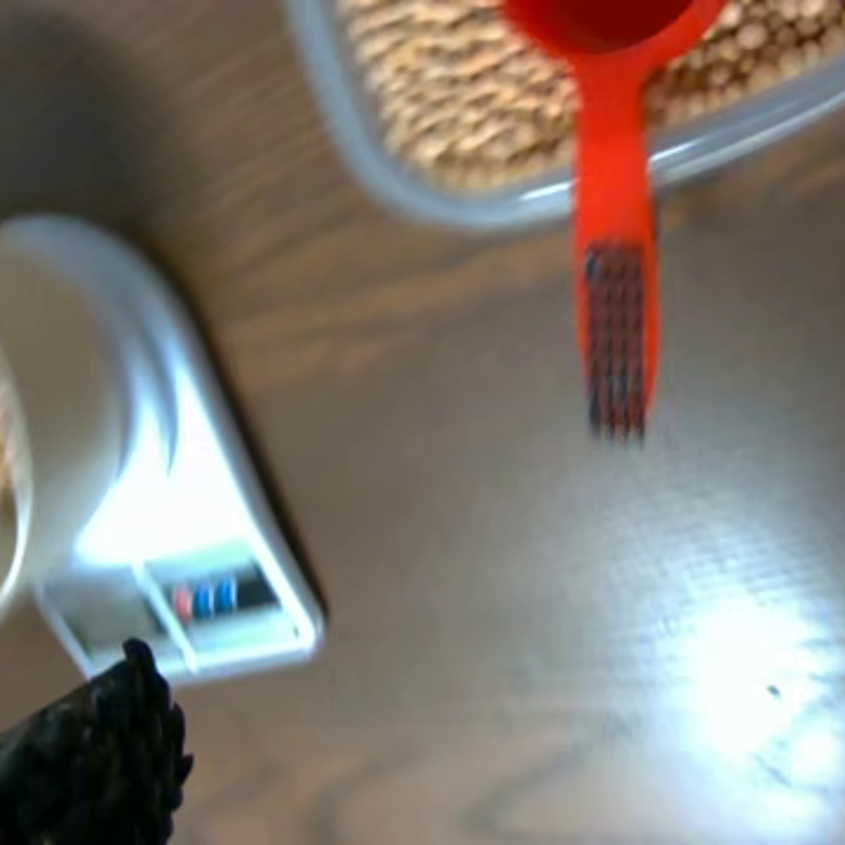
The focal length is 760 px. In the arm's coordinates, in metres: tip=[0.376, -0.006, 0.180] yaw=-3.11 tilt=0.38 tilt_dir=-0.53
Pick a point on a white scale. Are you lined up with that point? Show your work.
White scale: at (181, 578)
Where the gripper would land: (695, 398)
Offset right in the image ≈ -0.226 m
Offset up in the image ≈ -0.098 m
Image right, in the arm's axes = (cos(yaw), sin(yaw)) = (cos(-3.11), sin(-3.11)) = (-1.000, -0.032)
Image up, in the arm's axes = (-sin(yaw), cos(yaw)) = (0.032, -1.000)
Move = offset right · image right + offset up · image up = -0.226 · (-1.000, -0.032) + (-0.098) · (0.032, -1.000) = (0.223, 0.105) m
Target = tip + move = (0.376, -0.006) + (0.223, 0.105) = (0.599, 0.099) m
Distance to move = √(0.223² + 0.105²) = 0.246 m
Lined up (within 0.02 m)? 0.246 ≥ 0.02, so no
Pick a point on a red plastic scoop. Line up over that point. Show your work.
Red plastic scoop: at (618, 36)
Where the gripper would land: (695, 398)
Offset right in the image ≈ -0.018 m
Offset up in the image ≈ 0.107 m
Image right, in the arm's axes = (cos(yaw), sin(yaw)) = (cos(-3.11), sin(-3.11)) = (-1.000, -0.032)
Image up, in the arm's axes = (-sin(yaw), cos(yaw)) = (0.032, -1.000)
Move = offset right · image right + offset up · image up = -0.018 · (-1.000, -0.032) + 0.107 · (0.032, -1.000) = (0.021, -0.106) m
Target = tip + move = (0.376, -0.006) + (0.021, -0.106) = (0.397, -0.112) m
Distance to move = √(0.021² + (-0.106)²) = 0.108 m
Lined up before the move (within 0.02 m)? 0.108 ≥ 0.02, so no
